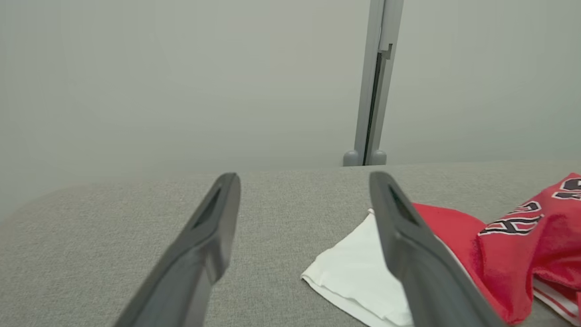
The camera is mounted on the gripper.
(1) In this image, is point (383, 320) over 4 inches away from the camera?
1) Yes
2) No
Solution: 1)
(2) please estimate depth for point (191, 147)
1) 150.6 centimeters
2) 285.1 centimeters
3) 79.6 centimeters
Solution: 3)
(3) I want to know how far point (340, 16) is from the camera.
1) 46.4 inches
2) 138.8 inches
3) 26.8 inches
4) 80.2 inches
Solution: 3)
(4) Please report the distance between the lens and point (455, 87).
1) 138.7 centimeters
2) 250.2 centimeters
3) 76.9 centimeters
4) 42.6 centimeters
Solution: 3)
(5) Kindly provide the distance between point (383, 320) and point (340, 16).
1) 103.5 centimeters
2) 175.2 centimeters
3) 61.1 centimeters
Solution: 3)
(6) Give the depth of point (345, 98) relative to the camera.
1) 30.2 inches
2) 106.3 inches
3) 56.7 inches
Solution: 1)
